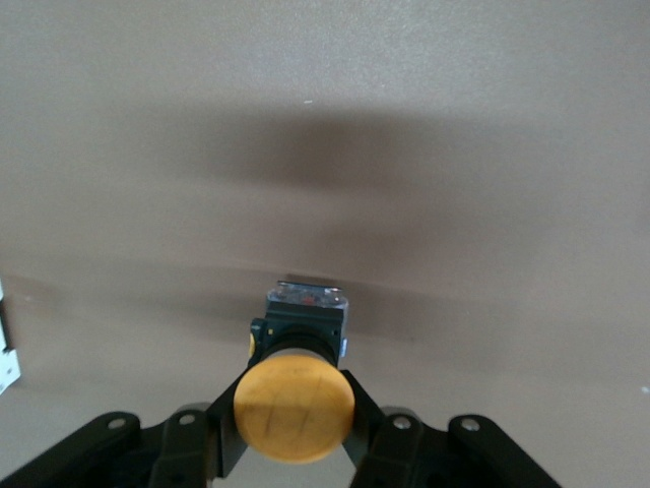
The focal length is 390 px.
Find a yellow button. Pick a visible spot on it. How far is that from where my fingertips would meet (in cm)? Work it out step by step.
Where the fingertips would meet: pixel (301, 388), depth ≈ 16.4 cm
Yellow button: pixel (295, 401), depth ≈ 12.1 cm
Ahead = object depth - fingertip depth = 12.1 - 16.4 = -4.3 cm
Right of the fingertips ≈ 0.1 cm
Down from the fingertips ≈ -1.2 cm
Straight-line distance = √(ahead² + right² + down²) = √((-4.3)² + 0.1² + (-1.2)²) = 4.5 cm
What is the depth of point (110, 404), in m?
0.244
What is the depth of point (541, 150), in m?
0.173
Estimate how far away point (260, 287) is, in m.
0.207
